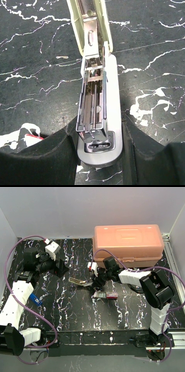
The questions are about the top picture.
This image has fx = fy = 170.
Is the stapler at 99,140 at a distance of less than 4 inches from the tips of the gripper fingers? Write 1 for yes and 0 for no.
1
